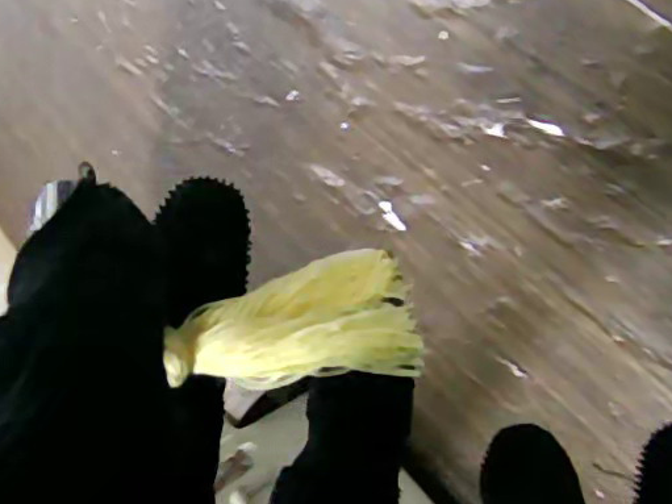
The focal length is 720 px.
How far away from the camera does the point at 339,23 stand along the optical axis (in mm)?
244

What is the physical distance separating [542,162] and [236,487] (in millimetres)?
149

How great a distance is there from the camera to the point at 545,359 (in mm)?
238

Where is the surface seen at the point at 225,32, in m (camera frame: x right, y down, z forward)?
(-0.046, -0.090, 0.289)

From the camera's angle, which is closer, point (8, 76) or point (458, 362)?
point (458, 362)

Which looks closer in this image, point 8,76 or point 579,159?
point 579,159

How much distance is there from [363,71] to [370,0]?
0.024 m

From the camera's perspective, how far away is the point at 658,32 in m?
0.176

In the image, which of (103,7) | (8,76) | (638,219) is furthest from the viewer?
(8,76)

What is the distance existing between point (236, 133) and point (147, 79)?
70mm

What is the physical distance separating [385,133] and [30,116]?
0.312 meters

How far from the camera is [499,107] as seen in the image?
0.700 ft

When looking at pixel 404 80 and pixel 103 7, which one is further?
pixel 103 7

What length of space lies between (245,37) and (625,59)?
14.9cm

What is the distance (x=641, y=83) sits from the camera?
183 millimetres

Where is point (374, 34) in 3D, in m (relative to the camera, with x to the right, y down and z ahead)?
(0.012, -0.071, 0.236)

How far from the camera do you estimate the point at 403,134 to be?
9.58 inches

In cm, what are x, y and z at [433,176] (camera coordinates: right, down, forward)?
(3.1, -2.5, 24.2)

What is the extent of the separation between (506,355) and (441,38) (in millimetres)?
105

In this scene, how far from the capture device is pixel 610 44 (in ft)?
0.606

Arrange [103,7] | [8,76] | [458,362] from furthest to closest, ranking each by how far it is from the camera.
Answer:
[8,76] > [103,7] > [458,362]

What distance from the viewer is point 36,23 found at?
1.358 feet

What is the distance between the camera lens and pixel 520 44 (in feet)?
0.660
